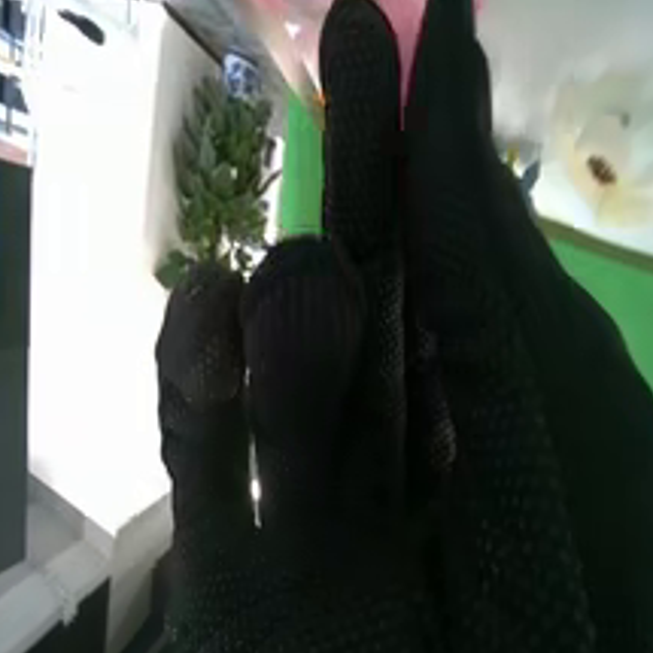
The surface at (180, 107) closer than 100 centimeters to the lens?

no

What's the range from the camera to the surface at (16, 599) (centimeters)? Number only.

240.3

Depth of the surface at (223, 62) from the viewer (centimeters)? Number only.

277.6

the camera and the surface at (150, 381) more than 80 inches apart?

yes

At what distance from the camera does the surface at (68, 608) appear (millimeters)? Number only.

2440

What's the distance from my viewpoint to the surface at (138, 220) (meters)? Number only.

2.652

